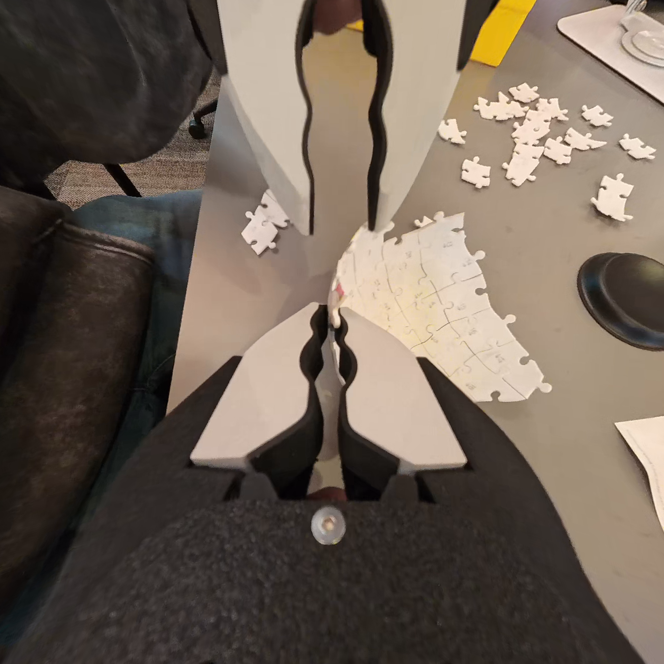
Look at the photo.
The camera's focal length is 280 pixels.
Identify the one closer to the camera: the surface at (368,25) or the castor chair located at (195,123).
surface at (368,25)

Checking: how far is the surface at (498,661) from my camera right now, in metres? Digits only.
0.036

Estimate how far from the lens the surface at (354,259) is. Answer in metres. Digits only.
0.141

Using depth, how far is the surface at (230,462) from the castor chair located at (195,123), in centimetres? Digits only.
156.3

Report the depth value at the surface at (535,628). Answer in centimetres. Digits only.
3.9

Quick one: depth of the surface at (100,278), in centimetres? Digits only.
25.2

